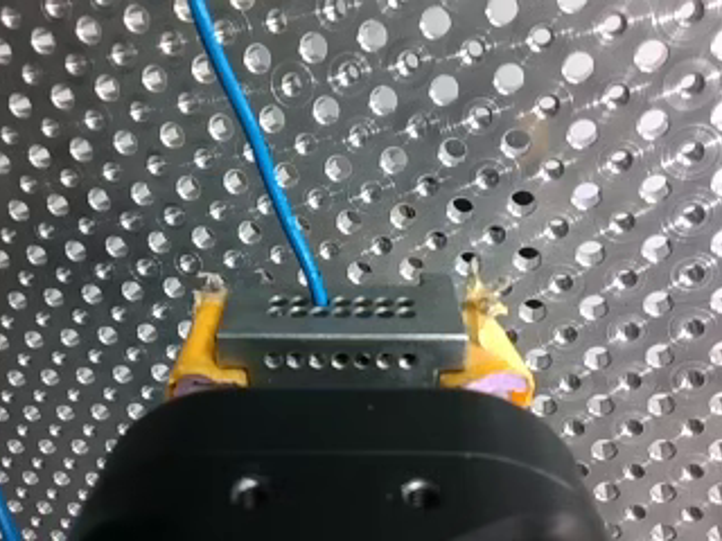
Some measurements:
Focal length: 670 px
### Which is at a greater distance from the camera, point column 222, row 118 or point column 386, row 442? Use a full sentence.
Of point column 222, row 118 and point column 386, row 442, the more distant from the viewpoint is point column 222, row 118.

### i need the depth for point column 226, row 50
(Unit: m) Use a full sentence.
Along the camera's viewing axis, point column 226, row 50 is 0.228 m out.

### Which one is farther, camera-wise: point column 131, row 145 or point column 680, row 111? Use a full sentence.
Of the two, point column 131, row 145 and point column 680, row 111, the farther is point column 131, row 145.

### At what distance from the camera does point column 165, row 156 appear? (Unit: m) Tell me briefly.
Point column 165, row 156 is at a depth of 0.250 m.

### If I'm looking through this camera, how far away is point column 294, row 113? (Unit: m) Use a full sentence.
Point column 294, row 113 appears at a camera distance of 0.231 m.

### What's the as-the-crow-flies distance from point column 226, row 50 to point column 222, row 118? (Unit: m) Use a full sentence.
A straight line from point column 226, row 50 to point column 222, row 118 would be 0.023 m long.

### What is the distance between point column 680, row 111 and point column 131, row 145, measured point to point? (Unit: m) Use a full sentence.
Going straight from point column 680, row 111 to point column 131, row 145 covers 0.187 m.

